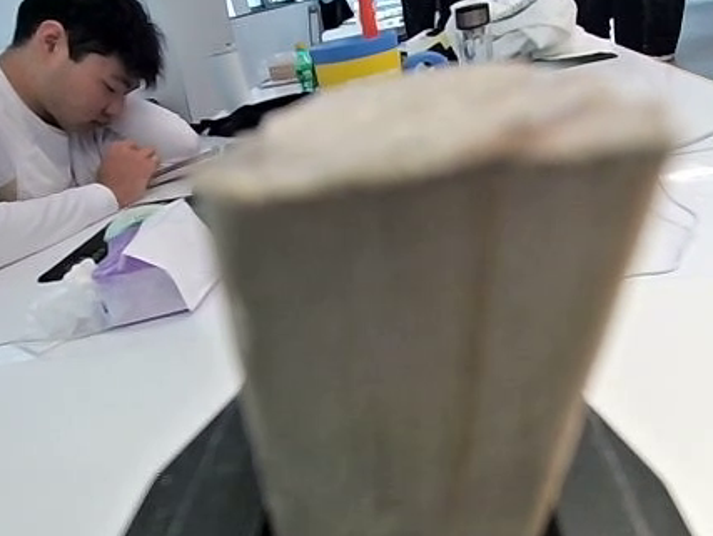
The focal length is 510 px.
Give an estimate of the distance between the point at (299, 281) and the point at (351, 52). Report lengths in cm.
I get 47.7 cm.
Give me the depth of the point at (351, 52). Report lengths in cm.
48.4 cm.
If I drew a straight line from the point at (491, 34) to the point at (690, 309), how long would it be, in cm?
Roughly 122.7 cm in a straight line.
